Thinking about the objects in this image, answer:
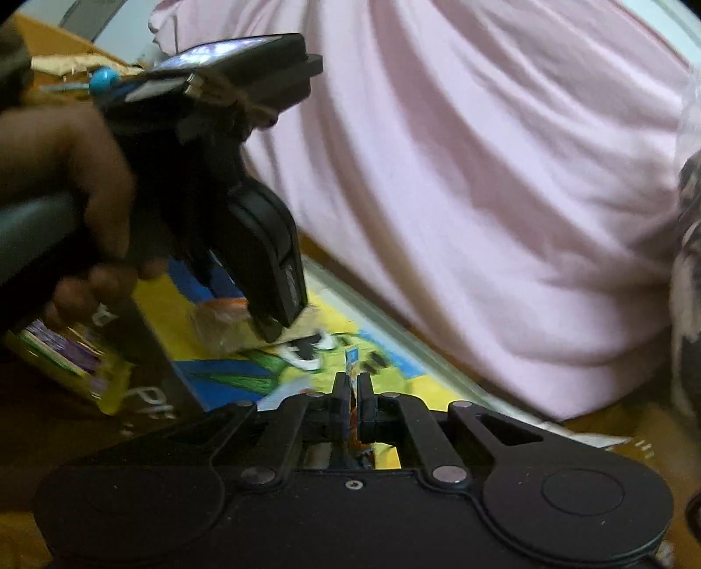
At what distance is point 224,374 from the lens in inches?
8.36

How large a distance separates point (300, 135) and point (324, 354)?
0.290 metres

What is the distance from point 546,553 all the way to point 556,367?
40.9cm

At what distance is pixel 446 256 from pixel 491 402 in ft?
0.584

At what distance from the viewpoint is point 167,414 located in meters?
0.164

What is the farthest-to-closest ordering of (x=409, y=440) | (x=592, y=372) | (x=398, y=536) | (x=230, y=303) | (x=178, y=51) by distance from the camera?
(x=178, y=51)
(x=592, y=372)
(x=230, y=303)
(x=409, y=440)
(x=398, y=536)

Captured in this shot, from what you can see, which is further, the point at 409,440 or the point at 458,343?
the point at 458,343

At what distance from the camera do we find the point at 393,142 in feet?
1.259

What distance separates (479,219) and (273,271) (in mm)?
344

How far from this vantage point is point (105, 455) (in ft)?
0.161

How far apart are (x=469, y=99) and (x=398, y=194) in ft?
0.614

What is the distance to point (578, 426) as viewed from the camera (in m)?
0.345

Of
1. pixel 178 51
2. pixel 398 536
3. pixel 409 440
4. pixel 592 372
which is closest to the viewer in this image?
pixel 398 536

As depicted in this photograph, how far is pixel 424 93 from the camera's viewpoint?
0.372m

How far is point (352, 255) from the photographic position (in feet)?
1.279

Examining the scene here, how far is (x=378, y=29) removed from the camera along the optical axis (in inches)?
14.92

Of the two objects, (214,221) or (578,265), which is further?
(578,265)

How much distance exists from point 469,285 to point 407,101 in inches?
10.43

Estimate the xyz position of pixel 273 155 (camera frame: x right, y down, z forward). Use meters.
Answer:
(-0.107, -0.195, 0.394)

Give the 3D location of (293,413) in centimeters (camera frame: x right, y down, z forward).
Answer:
(-1.7, 3.1, 8.8)

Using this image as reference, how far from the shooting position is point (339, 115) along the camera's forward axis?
1.177 ft

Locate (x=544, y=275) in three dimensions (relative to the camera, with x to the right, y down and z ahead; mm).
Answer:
(255, -37, 388)

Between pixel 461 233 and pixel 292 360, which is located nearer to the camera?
pixel 292 360
